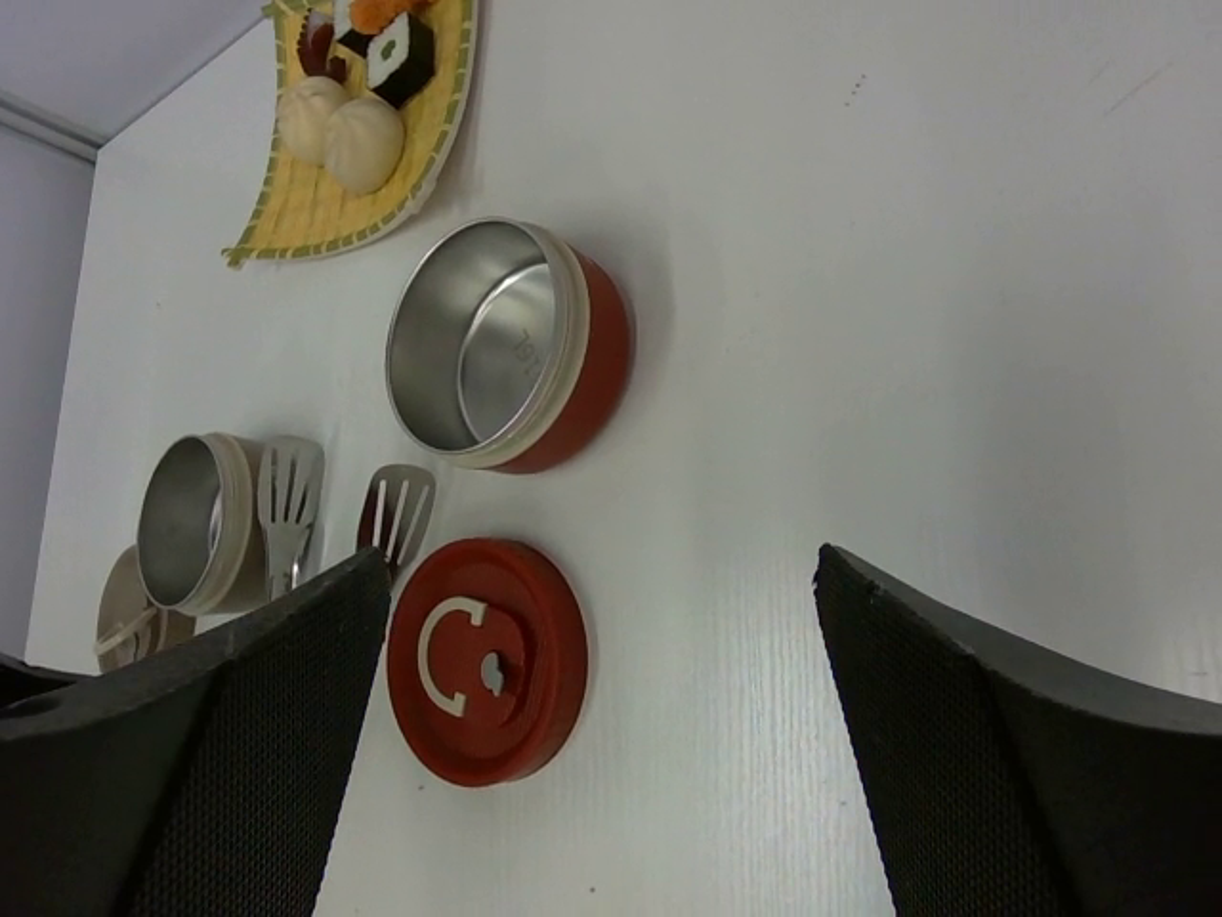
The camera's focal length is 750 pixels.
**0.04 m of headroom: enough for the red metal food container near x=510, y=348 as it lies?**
nope

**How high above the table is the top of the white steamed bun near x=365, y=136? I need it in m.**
0.041 m

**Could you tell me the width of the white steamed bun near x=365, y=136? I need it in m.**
0.047 m

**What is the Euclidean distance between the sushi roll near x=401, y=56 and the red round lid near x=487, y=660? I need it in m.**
0.360 m

